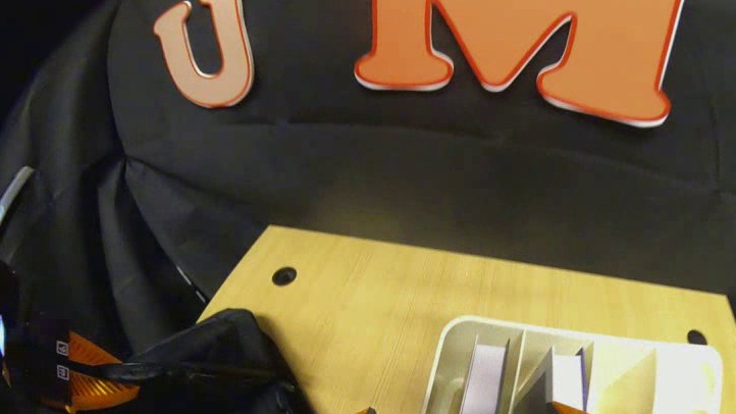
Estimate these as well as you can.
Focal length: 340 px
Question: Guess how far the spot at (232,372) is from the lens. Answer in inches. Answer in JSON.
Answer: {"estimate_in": 14.1}

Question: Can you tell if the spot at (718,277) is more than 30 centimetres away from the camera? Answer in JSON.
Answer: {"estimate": true}

